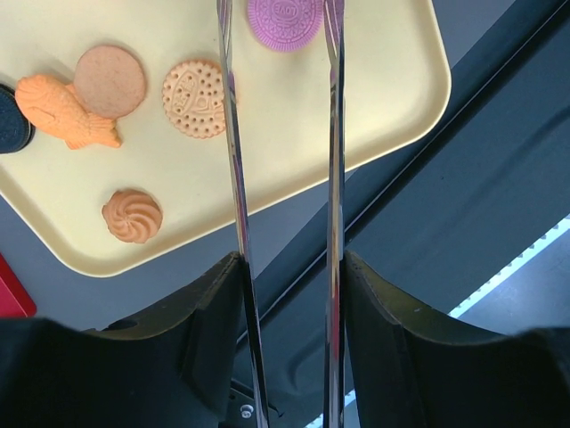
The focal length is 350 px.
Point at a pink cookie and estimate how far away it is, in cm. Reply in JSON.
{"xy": [283, 24], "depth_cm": 20.6}
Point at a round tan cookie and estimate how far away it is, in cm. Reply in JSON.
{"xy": [192, 89], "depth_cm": 21.7}
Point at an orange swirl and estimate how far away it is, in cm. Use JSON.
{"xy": [131, 213], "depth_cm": 24.8}
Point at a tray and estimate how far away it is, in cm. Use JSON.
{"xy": [56, 186], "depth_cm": 25.3}
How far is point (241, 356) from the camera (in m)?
0.32
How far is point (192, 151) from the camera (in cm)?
24.4
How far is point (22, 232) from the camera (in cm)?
27.1
